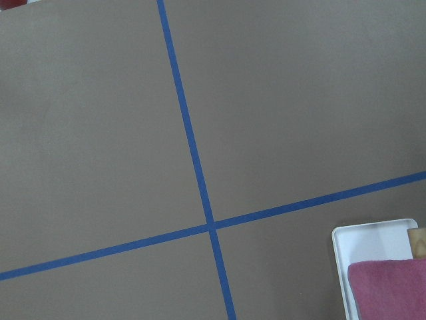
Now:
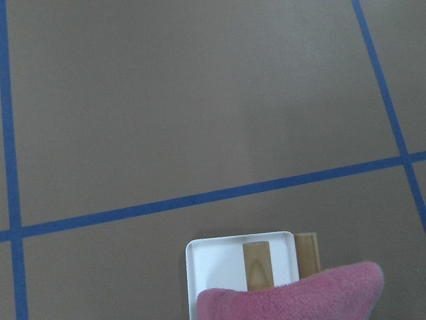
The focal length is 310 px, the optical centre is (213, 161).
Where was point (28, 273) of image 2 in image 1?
[223, 253]
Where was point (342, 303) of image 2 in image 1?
out of view
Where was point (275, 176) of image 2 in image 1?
[395, 176]
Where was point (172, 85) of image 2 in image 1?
[306, 110]
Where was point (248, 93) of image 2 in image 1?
[367, 110]
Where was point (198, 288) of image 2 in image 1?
[344, 262]
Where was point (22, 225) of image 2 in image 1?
[215, 220]
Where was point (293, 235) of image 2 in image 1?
[414, 220]
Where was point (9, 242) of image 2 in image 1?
[208, 232]
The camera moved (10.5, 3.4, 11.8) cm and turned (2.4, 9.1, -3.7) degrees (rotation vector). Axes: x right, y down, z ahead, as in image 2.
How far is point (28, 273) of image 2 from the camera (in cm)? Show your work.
Match in image 1: (223, 253)
Lens distortion: small
Corrected for the turn = (223, 253) rotated by (-2.4, -9.1, 3.7) degrees = (167, 267)
Shift in x = 167 - 28 = 139 px
Pixels from centre = 167 - 213 = -46 px
Depth = (focal length × move right - pixels from centre × move ahead) / shift = (310 × 10.5 - (-46) × 11.8) / 139 = (3255 - (-542.8)) / 139 = 3797.8 / 139 = 27.3 cm
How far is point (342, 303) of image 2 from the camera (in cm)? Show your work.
Match in image 1: out of view, so can't triangulate
Depth ≈ 18.5 cm
